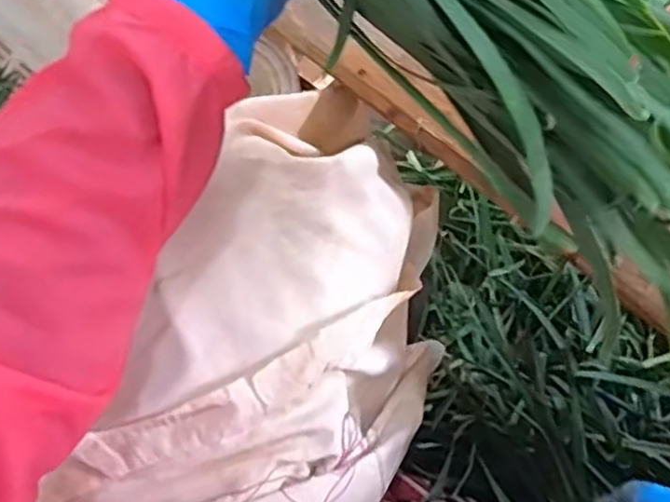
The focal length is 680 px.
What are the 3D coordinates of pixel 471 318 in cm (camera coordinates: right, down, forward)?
(16.7, 7.6, 82.5)

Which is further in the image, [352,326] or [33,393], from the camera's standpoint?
[352,326]

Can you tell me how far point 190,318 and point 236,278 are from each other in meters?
0.03

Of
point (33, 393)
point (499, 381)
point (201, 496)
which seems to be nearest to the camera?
point (33, 393)

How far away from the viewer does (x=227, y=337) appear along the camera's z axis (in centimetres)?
42.4

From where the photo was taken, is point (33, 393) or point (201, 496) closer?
point (33, 393)

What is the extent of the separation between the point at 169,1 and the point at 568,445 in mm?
602

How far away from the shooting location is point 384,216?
20.44 inches

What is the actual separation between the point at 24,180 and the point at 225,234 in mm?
127

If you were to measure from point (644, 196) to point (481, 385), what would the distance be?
1.638 ft

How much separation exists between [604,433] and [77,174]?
590 mm

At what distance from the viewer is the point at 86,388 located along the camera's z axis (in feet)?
1.15

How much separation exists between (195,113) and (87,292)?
0.10 metres

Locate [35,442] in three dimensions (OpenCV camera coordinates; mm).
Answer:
(-124, 78, 328)

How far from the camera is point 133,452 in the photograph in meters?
0.43

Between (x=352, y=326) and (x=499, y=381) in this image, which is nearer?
(x=352, y=326)

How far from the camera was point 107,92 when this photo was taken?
0.31 metres

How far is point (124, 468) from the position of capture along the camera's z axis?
0.43 metres

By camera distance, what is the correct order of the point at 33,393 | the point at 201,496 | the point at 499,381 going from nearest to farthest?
the point at 33,393 < the point at 201,496 < the point at 499,381

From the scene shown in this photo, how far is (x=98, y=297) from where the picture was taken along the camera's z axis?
0.34 metres

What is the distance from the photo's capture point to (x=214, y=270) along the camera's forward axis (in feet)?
1.38

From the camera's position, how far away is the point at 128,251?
1.116ft

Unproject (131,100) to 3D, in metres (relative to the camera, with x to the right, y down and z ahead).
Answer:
(-0.089, -0.069, 0.312)
